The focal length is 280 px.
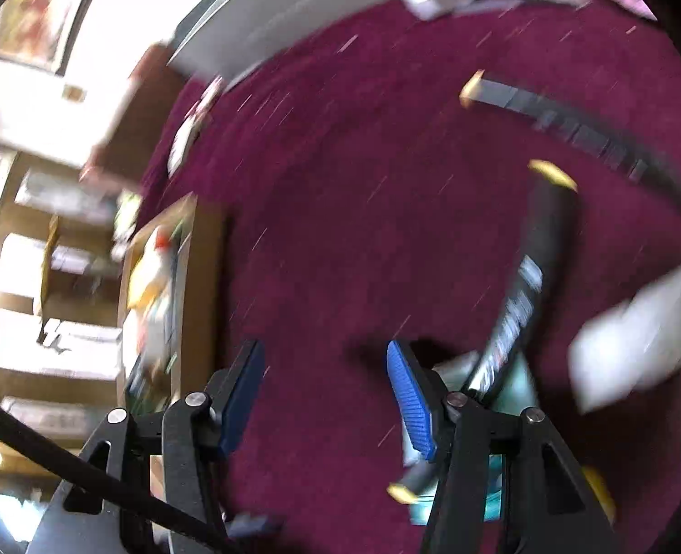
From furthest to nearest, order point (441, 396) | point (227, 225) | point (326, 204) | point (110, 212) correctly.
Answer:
point (110, 212) → point (227, 225) → point (326, 204) → point (441, 396)

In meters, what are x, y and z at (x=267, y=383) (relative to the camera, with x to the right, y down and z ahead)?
(-0.048, 0.070, 0.172)

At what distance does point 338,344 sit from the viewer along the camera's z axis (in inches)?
5.77

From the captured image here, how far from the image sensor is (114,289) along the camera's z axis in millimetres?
732

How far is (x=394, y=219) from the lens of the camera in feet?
0.458

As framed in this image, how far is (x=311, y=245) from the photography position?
0.168 meters

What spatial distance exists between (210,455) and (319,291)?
111 millimetres

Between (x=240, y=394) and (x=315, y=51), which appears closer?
(x=240, y=394)

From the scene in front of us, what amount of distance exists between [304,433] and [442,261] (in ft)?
0.405

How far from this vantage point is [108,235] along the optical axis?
2239 millimetres

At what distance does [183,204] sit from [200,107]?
210 mm

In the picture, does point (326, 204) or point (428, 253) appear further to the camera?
point (326, 204)

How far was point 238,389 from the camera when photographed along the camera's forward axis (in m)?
0.082

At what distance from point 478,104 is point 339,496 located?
233mm

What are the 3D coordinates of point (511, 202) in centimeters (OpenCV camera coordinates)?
(7.7, -3.3, 10.6)

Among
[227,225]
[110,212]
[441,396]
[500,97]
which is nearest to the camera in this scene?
[441,396]

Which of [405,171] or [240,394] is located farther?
[405,171]

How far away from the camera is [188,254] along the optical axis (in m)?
0.197

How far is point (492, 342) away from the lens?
0.318ft

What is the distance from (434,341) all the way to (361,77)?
0.183m

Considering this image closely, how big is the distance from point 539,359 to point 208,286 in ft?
0.749

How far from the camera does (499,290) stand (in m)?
0.106

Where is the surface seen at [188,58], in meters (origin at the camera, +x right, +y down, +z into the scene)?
(-0.175, -0.261, 0.219)
